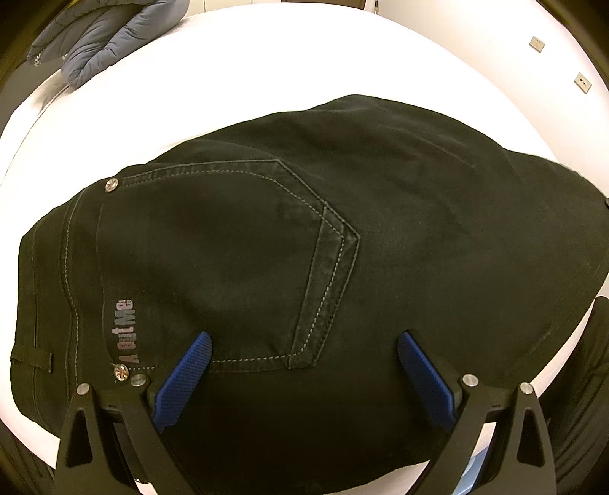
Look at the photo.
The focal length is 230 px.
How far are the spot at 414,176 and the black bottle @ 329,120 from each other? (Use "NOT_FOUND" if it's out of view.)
NOT_FOUND
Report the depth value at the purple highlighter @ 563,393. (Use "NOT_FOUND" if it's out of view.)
NOT_FOUND
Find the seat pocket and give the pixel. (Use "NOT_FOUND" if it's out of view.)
228,259
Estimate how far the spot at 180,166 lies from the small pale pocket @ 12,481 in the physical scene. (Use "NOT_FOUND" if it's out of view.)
NOT_FOUND
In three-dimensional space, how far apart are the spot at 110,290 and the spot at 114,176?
roughly 160 millimetres
